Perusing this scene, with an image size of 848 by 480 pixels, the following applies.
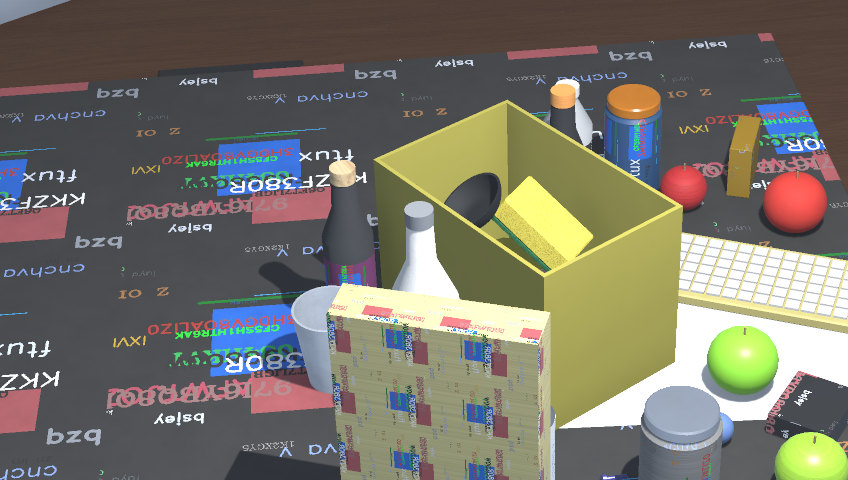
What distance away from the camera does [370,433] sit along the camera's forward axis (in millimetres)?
1812

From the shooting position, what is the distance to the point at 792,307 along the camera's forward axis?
214.9 cm

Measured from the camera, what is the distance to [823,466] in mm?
1860

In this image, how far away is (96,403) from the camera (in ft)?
6.840

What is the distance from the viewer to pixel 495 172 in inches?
87.02

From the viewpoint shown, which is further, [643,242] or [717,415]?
[643,242]

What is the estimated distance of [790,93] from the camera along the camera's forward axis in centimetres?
258.1

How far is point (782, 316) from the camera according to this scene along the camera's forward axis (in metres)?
2.148

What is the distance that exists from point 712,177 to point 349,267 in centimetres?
58.3

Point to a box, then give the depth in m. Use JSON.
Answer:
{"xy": [743, 156], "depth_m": 2.336}

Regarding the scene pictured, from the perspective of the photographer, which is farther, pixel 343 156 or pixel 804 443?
pixel 343 156

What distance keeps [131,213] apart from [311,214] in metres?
0.241

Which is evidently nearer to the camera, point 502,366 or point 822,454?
point 502,366

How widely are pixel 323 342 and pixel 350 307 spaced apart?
0.289 m

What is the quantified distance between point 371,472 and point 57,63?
2357 millimetres

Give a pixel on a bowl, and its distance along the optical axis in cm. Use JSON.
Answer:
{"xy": [477, 198], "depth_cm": 209.4}

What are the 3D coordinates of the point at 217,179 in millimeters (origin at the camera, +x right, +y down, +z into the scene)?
(-281, -82, 2459)

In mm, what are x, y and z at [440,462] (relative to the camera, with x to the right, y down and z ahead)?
(17, 223, 1808)

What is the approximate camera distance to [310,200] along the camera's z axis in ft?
7.900
